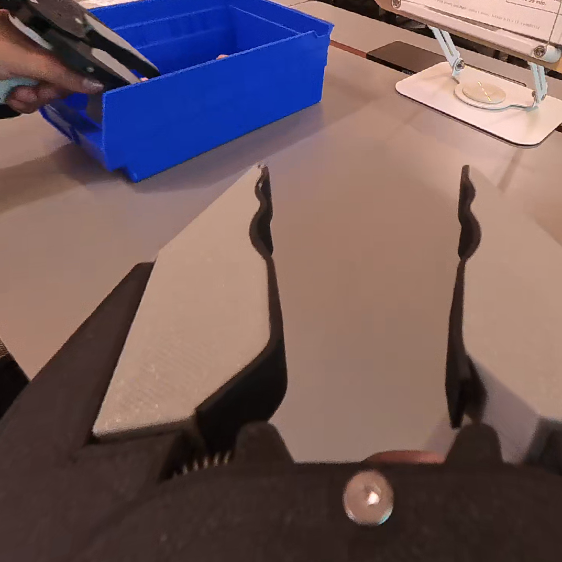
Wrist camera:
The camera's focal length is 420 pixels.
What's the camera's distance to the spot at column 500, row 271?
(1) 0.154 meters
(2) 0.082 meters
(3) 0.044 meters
2
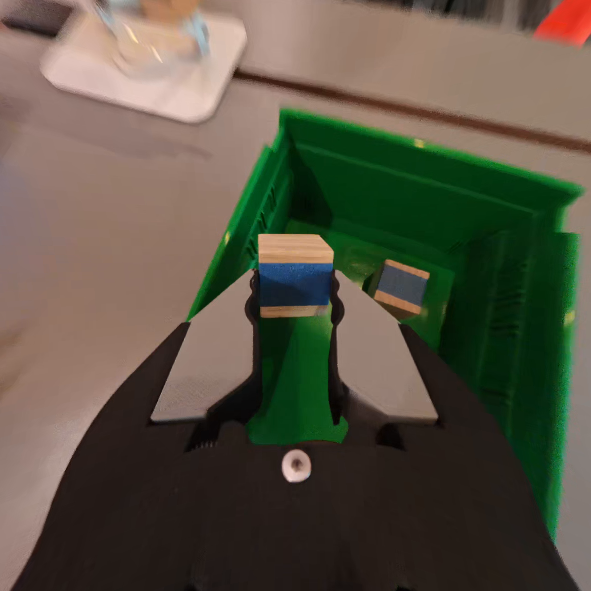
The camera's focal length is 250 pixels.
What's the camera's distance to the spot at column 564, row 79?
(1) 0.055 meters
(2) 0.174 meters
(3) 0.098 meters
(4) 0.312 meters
4
